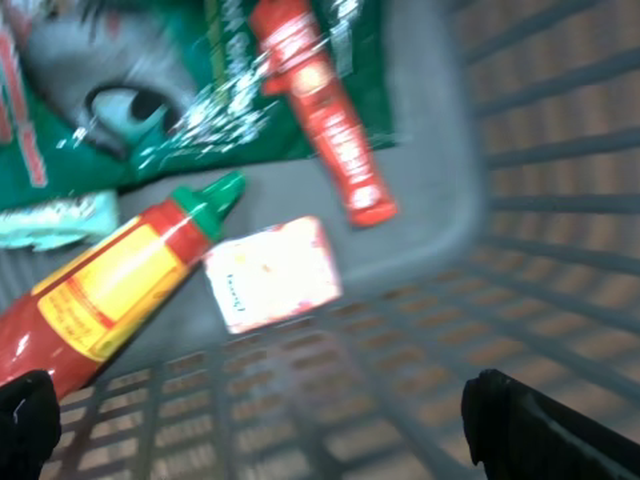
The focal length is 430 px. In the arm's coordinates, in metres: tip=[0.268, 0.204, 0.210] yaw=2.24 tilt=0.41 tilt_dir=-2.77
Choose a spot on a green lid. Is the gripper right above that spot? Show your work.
Green lid: pixel (206, 204)
Going straight down, the gripper lands at: (229, 276)
Gap right in the image ≈ -0.015 m
Gap up in the image ≈ 0.044 m
Image right, in the arm's axes = (cos(yaw), sin(yaw)) = (cos(2.24), sin(2.24)) = (-0.620, 0.784)
Image up, in the arm's axes = (-sin(yaw), cos(yaw)) = (-0.784, -0.620)
Move = gap right * image right + gap up * image up = -0.015 * (-0.620, 0.784) + 0.044 * (-0.784, -0.620) = (-0.025, -0.039) m
New position = tip + move = (0.268, 0.204) + (-0.025, -0.039) = (0.243, 0.165) m
Length of the move = sqrt((-0.025)^2 + (-0.039)^2) = 0.046 m
Lined up (within 0.02 m)? 0.046 >= 0.02, so no
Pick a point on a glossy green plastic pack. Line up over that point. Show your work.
Glossy green plastic pack: pixel (40, 100)
Going straight down, the gripper lands at: (229, 276)
Gap right in the image ≈ -0.098 m
Gap up in the image ≈ 0.095 m
Image right, in the arm's axes = (cos(yaw), sin(yaw)) = (cos(2.24), sin(2.24)) = (-0.620, 0.784)
Image up, in the arm's axes = (-sin(yaw), cos(yaw)) = (-0.784, -0.620)
Move = gap right * image right + gap up * image up = -0.098 * (-0.620, 0.784) + 0.095 * (-0.784, -0.620) = (-0.014, -0.136) m
New position = tip + move = (0.268, 0.204) + (-0.014, -0.136) = (0.254, 0.068) m
Length of the move = sqrt((-0.014)^2 + (-0.136)^2) = 0.137 m
Lined up before the move (within 0.02 m)? 0.137 >= 0.02, so no
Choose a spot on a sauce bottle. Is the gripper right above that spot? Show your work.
Sauce bottle: pixel (67, 326)
Going straight down, the gripper lands at: (229, 276)
Gap right in the image ≈ -0.087 m
Gap up in the image ≈ -0.021 m
Image right, in the arm's axes = (cos(yaw), sin(yaw)) = (cos(2.24), sin(2.24)) = (-0.620, 0.784)
Image up, in the arm's axes = (-sin(yaw), cos(yaw)) = (-0.784, -0.620)
Move = gap right * image right + gap up * image up = -0.087 * (-0.620, 0.784) + (-0.021) * (-0.784, -0.620) = (0.070, -0.055) m
New position = tip + move = (0.268, 0.204) + (0.070, -0.055) = (0.338, 0.149) m
Length of the move = sqrt(0.070^2 + (-0.055)^2) = 0.089 m
Lined up (within 0.02 m)? 0.089 >= 0.02, so no
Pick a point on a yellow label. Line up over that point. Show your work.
Yellow label: pixel (96, 307)
Going straight down, the gripper lands at: (229, 276)
Gap right in the image ≈ -0.073 m
Gap up in the image ≈ -0.011 m
Image right, in the arm's axes = (cos(yaw), sin(yaw)) = (cos(2.24), sin(2.24)) = (-0.620, 0.784)
Image up, in the arm's axes = (-sin(yaw), cos(yaw)) = (-0.784, -0.620)
Move = gap right * image right + gap up * image up = -0.073 * (-0.620, 0.784) + (-0.011) * (-0.784, -0.620) = (0.054, -0.050) m
New position = tip + move = (0.268, 0.204) + (0.054, -0.050) = (0.322, 0.154) m
Length of the move = sqrt(0.054^2 + (-0.050)^2) = 0.074 m
Lined up before the move (within 0.02 m)? 0.074 >= 0.02, so no
